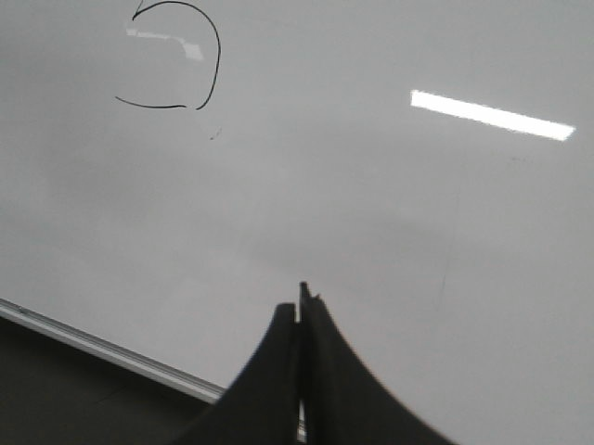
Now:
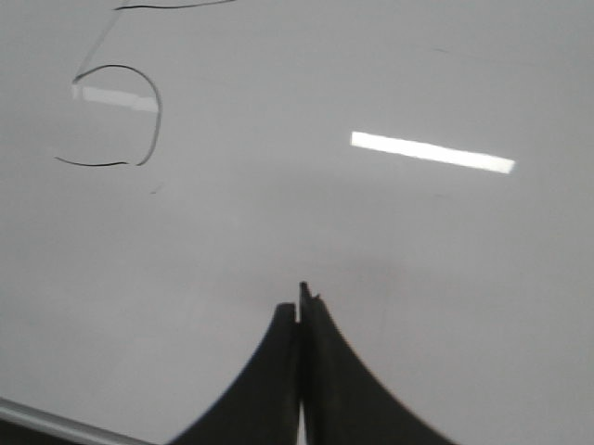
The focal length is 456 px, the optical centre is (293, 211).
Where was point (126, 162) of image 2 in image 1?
[185, 106]
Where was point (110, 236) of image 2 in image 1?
[164, 177]
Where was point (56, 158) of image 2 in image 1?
[115, 96]
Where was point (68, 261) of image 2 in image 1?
[122, 198]
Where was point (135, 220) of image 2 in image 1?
[188, 163]
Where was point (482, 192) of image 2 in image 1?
[543, 162]
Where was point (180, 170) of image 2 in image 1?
[235, 117]
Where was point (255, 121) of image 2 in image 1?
[314, 72]
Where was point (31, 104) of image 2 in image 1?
[92, 39]
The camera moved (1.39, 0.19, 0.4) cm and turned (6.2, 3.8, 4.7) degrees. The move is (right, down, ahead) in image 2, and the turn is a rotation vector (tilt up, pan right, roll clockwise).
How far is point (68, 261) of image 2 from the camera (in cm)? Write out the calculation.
Match in image 1: (122, 198)
Lens distortion: small
With the camera's turn undone = (122, 198) rotated by (-6.2, -3.8, -4.7) degrees = (87, 264)
Disparity in x = 87 - 68 = 19 px
Pixels from centre = 87 - 293 = -206 px
Depth = (focal length * move right - pixels from centre * move ahead) / disparity = (456 * 1.39 - (-206) * 0.4) / 19 = (633.84 - (-82.4)) / 19 = 716.24 / 19 = 37.7 cm
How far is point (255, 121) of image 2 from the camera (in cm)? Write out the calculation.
Match in image 1: (314, 72)
Lens distortion: small
With the camera's turn undone = (314, 72) rotated by (-6.2, -3.8, -4.7) degrees = (274, 124)
Disparity in x = 274 - 255 = 19 px
Pixels from centre = 274 - 293 = -19 px
Depth = (focal length * move right - pixels from centre * move ahead) / disparity = (456 * 1.39 - (-19) * 0.4) / 19 = (633.84 - (-7.6)) / 19 = 641.44 / 19 = 33.8 cm
